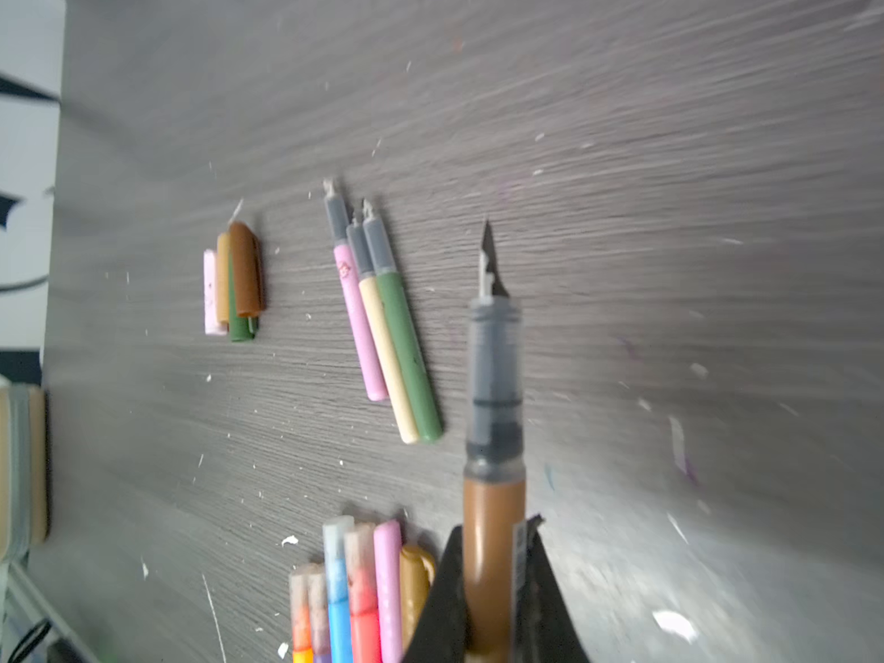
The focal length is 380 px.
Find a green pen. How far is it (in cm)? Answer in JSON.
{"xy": [389, 281], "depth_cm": 19.0}
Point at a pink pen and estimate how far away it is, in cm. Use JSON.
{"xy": [336, 210], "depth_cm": 21.5}
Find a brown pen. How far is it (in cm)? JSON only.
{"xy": [495, 541], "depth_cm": 6.6}
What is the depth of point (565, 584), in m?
0.148
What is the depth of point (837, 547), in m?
0.110
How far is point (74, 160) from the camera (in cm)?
46.1
